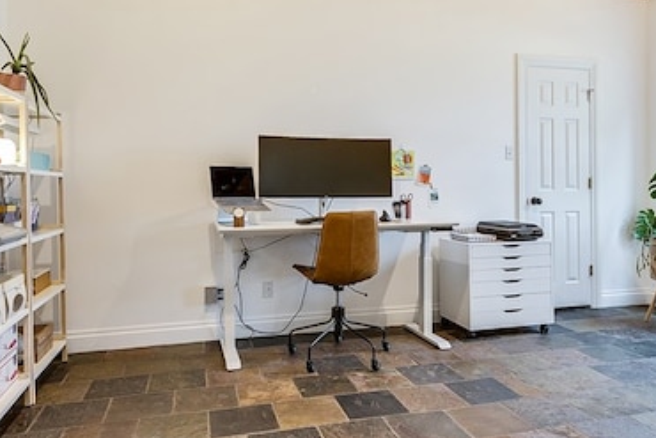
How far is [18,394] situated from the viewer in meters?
2.44

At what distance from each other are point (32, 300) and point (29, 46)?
1.63 metres

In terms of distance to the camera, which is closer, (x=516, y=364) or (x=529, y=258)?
(x=516, y=364)

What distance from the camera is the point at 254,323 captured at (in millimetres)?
3671

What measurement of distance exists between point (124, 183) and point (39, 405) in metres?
1.35

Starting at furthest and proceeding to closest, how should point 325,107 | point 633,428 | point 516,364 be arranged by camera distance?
point 325,107
point 516,364
point 633,428

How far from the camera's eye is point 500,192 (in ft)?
13.4

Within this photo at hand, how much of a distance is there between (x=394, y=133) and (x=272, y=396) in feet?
6.64

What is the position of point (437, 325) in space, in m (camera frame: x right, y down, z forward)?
(0.81, 0.77, 3.95)

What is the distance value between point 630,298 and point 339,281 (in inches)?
112

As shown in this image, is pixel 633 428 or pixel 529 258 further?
pixel 529 258

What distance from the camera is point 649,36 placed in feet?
14.2

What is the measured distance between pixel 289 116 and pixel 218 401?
6.17 ft

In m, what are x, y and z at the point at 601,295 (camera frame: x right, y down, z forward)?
(2.27, 0.62, 4.39)

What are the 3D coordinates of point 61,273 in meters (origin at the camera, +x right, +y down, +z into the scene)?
(-1.58, 0.32, 3.20)

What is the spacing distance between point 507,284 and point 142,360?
7.90 ft

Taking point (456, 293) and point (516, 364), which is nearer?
point (516, 364)

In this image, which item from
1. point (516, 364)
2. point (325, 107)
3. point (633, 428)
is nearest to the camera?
point (633, 428)

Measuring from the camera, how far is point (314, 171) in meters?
3.43

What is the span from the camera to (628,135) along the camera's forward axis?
4365 mm

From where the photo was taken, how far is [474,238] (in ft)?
12.0

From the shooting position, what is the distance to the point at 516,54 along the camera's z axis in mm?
4044

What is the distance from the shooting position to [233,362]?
122 inches
